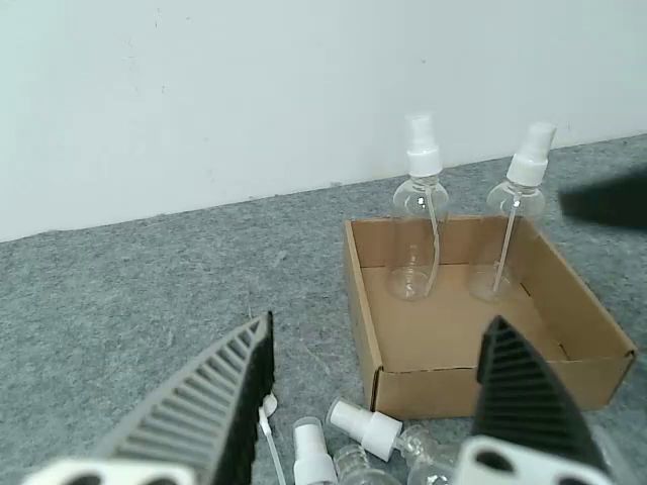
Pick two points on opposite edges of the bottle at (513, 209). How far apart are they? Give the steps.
Actual span: about 14.3 cm
Edges: (484, 299), (543, 122)
Apparent span = sqrt((543 - 484)^2 + (299 - 122)^2) = 187 px
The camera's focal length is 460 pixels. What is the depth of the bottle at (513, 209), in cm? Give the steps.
Distance from the camera = focal length * actual span / apparent span = 460 * 14.3 / 187 = 35.2 cm
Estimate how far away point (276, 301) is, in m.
0.375
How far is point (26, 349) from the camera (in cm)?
33.6
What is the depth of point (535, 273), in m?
0.367
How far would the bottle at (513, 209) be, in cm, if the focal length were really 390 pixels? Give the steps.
Distance from the camera = focal length * actual span / apparent span = 390 * 14.3 / 187 = 29.8 cm
